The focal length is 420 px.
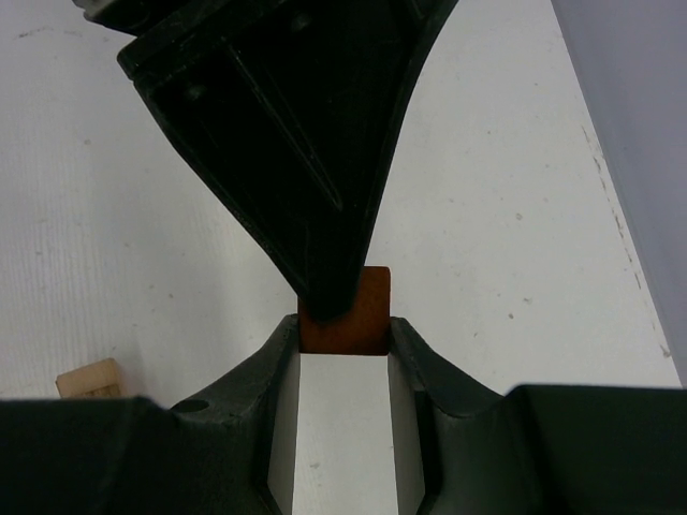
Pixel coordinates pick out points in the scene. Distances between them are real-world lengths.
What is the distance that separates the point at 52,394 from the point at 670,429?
0.340 metres

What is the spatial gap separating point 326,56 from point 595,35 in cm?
59.4

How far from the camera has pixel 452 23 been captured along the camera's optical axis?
1.512 feet

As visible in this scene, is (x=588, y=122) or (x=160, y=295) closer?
(x=160, y=295)

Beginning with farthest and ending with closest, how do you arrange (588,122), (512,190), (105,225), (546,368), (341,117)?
1. (588,122)
2. (512,190)
3. (546,368)
4. (105,225)
5. (341,117)

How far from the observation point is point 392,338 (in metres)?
0.115

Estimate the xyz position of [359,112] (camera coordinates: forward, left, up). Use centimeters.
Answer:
(10.6, -0.2, 3.8)

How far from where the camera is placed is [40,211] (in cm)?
29.2

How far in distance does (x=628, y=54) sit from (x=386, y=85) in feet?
1.885

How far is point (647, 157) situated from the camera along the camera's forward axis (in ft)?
1.675

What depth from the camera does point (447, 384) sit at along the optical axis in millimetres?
84

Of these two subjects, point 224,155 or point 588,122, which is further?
point 588,122

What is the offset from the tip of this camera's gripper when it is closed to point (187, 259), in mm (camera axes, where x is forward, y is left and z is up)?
(165, 121, 22)

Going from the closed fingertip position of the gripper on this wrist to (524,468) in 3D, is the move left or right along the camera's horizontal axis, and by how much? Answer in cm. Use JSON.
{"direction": "right", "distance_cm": 1.6}

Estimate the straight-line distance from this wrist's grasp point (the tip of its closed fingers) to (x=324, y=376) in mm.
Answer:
206

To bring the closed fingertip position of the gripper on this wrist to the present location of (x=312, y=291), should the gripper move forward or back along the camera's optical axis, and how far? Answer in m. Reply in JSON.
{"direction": "back", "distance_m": 0.023}

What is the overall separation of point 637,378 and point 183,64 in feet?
1.650

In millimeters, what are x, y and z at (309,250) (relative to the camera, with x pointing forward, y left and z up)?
(120, 12, 4)

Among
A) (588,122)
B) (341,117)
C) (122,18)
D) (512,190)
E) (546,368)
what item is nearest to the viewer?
(122,18)

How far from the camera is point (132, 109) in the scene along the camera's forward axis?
0.327m

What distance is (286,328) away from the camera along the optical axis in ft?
0.414

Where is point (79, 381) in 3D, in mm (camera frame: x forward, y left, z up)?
(248, 162, -70)

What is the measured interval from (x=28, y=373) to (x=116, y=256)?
93 mm

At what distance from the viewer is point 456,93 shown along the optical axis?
0.439 metres

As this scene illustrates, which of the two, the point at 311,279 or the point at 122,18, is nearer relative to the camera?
the point at 122,18

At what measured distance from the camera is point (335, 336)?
0.440 ft

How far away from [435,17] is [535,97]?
449 millimetres
